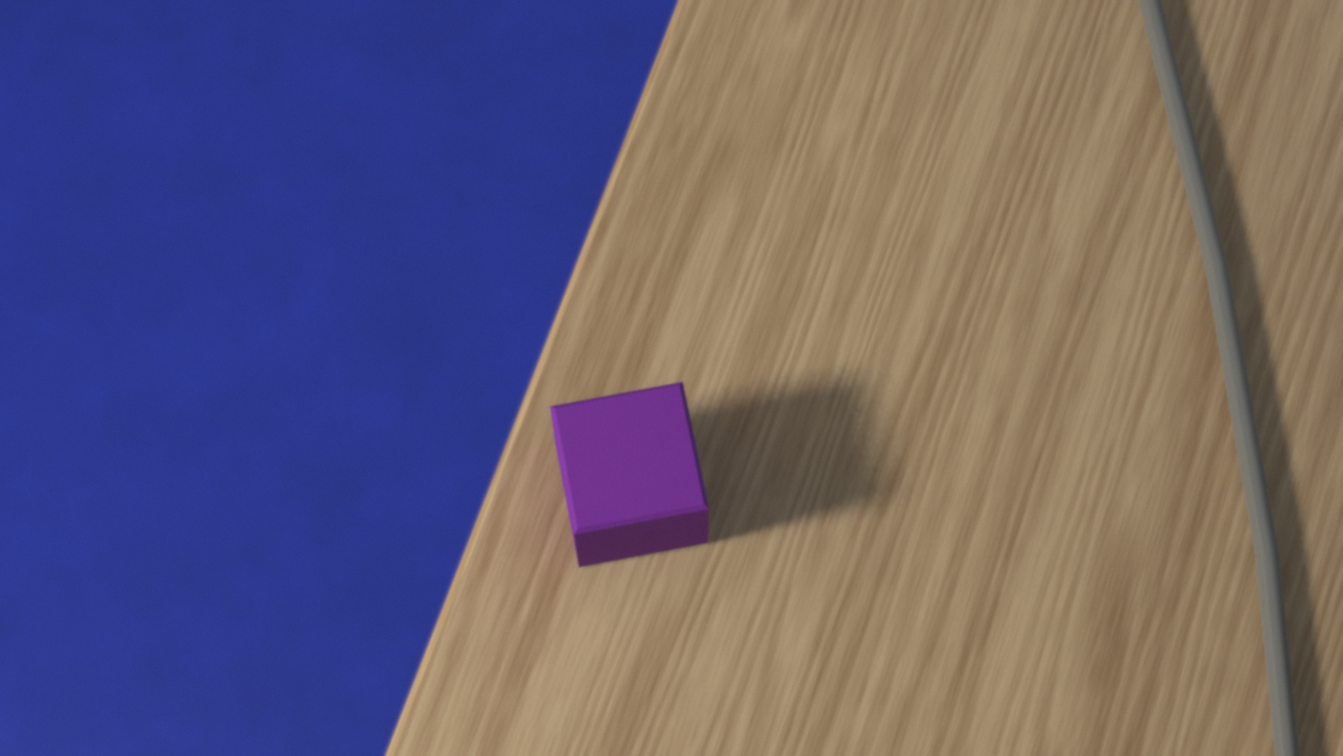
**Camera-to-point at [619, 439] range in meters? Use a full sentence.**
Seen from the camera, the point at [619, 439] lies at a depth of 0.622 metres.

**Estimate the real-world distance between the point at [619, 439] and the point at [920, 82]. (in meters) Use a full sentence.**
The estimated distance from the point at [920, 82] to the point at [619, 439] is 0.129 metres.

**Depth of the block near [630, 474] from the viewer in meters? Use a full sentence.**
The picture puts the block near [630, 474] at a depth of 0.619 metres.

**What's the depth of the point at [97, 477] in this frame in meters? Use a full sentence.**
The point at [97, 477] has a depth from the camera of 1.555 metres.

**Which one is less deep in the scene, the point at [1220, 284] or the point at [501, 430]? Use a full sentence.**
Comparing the point at [1220, 284] with the point at [501, 430], the nearer to the camera is the point at [1220, 284].

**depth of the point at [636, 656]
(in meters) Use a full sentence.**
The distance from the camera to the point at [636, 656] comes out to 0.637 metres.

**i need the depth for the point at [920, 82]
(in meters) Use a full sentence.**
The camera is separated from the point at [920, 82] by 0.683 metres.

